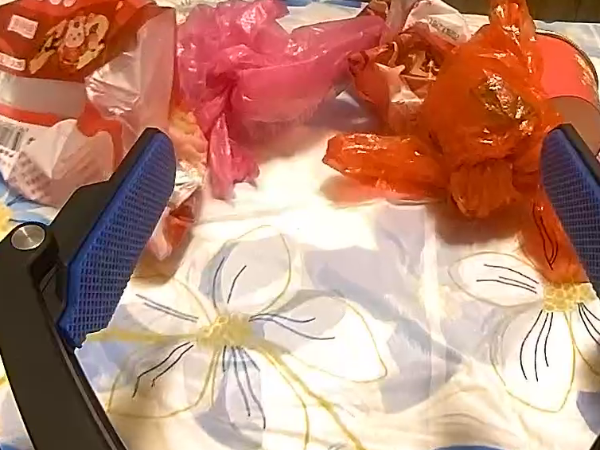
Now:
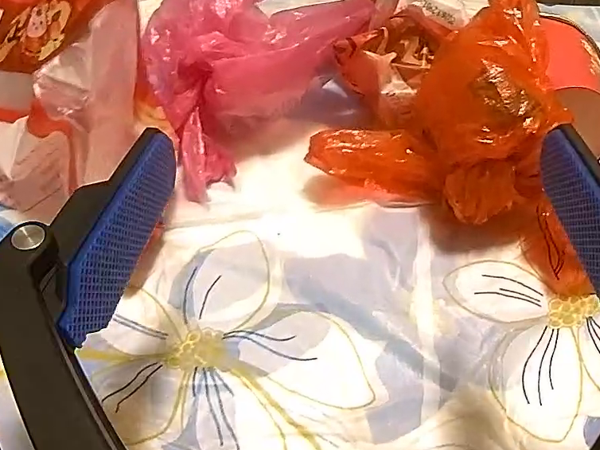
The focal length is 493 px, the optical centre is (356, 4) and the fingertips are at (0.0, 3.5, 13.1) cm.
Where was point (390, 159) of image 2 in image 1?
[400, 160]
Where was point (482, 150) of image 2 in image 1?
[483, 150]
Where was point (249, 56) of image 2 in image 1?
[273, 67]
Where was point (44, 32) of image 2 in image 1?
[82, 42]
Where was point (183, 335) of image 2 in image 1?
[212, 318]
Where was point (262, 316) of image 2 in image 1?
[284, 301]
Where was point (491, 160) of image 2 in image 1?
[491, 159]
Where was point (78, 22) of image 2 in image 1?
[119, 34]
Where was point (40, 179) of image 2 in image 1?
[76, 178]
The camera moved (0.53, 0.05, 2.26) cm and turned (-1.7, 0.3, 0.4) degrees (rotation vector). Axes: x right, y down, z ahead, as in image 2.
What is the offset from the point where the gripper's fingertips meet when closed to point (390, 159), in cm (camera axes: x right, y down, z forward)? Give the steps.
In image 1: (400, 160)
Lens distortion: small
Corrected for the turn = (400, 160) rotated by (1.7, -0.3, -0.4) degrees = (398, 144)
Disparity in y = 144 - 159 = -15 px
Pixels from centre = 144 - 4 = 140 px
Depth = (focal length * move down - pixels from centre * move ahead) / disparity = (493 * 0.05 - 140 * 2.26) / (-15) = (24.65 - 316.4) / (-15) = -291.75 / (-15) = 19.4 cm
Right of the camera ~ 1.4 cm
Down from the camera ~ 6.3 cm
From the fingertips = (right, down, depth) - fingertips = (1.4, 6.3, 19.4) - (0.0, 3.5, 13.1) = (1.4, 2.8, 6.3) cm
Between the fingers? no
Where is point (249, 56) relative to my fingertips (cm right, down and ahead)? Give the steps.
In image 1: (273, 67)
Lens distortion: small
Corrected for the turn = (273, 67) rotated by (1.7, -0.3, -0.4) degrees = (271, 53)
Disparity in x = 271 - 249 = 22 px
Pixels from centre = 271 - 356 = -85 px
Depth = (focal length * move right - pixels from centre * move ahead) / disparity = (493 * 0.53 - (-85) * 2.26) / 22 = (261.29 - (-192.1)) / 22 = 453.39 / 22 = 20.6 cm
Right of the camera = (x - centre x) * depth / focal length = (249 - 356) * 20.6 / 493 = -4.5 cm
Down from the camera = (y - centre y) * depth / focal length = (56 - 4) * 20.6 / 493 = 2.2 cm
From the fingertips = (right, down, depth) - fingertips = (-4.5, 2.2, 20.6) - (0.0, 3.5, 13.1) = (-4.5, -1.3, 7.5) cm
Between the fingers? no
